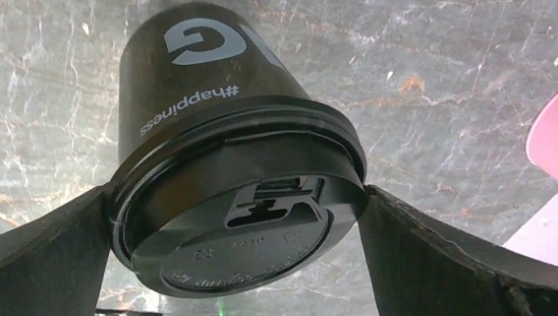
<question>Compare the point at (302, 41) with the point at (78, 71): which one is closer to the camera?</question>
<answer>point at (78, 71)</answer>
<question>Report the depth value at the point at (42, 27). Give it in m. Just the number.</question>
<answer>0.198</answer>
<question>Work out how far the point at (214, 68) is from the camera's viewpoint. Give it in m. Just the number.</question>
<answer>0.145</answer>
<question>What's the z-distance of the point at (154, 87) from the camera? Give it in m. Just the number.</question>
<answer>0.146</answer>
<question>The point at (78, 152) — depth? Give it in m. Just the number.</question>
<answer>0.246</answer>
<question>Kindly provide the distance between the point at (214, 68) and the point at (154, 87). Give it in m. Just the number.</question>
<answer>0.022</answer>
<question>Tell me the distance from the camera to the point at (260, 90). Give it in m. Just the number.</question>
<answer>0.138</answer>
